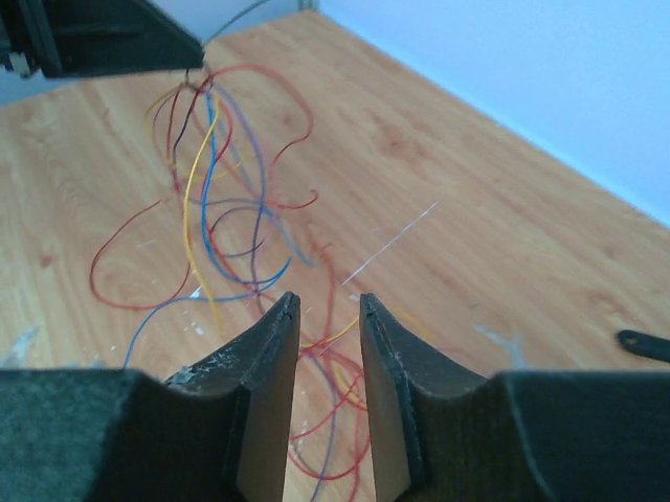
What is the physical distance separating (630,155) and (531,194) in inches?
4.97

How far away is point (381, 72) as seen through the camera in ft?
2.21

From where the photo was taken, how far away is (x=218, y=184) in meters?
0.51

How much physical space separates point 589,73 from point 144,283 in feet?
1.85

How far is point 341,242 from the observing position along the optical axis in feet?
1.49

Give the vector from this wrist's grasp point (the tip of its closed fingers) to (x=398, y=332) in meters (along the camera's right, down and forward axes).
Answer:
(0.024, 0.002, -0.044)

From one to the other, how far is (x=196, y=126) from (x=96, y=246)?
8.98 inches

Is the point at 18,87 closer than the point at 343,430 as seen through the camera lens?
No

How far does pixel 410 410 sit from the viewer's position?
0.230 feet

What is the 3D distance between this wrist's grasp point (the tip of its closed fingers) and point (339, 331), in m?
0.25

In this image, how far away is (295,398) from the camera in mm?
348

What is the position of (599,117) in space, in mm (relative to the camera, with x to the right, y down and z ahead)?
(332, -162, 500)

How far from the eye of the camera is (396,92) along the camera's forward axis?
0.64 meters

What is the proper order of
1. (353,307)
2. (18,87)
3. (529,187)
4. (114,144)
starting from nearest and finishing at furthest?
1. (353,307)
2. (529,187)
3. (114,144)
4. (18,87)

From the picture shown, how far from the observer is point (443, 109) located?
0.61 meters

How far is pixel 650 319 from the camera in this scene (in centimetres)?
39.7

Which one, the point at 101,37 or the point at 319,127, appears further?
the point at 319,127

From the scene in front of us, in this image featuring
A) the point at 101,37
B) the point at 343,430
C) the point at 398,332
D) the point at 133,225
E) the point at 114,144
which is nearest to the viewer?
the point at 398,332

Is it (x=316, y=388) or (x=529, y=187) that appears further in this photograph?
(x=529, y=187)

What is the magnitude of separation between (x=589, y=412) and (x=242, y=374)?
5.8cm

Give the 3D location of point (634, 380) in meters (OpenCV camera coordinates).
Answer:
(0.026, 0.011, 0.034)

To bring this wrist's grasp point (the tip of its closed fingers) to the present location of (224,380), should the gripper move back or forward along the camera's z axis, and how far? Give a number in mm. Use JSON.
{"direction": "back", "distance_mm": 77}

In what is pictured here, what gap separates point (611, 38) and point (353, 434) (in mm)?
504

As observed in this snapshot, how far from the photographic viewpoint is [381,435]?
102 millimetres

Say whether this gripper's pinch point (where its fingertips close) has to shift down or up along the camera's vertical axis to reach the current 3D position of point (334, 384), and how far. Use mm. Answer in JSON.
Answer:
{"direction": "down", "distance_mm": 100}

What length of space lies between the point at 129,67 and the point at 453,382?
25.5 cm

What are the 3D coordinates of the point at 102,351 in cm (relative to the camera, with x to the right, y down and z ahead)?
(-21.2, 9.6, 37.2)
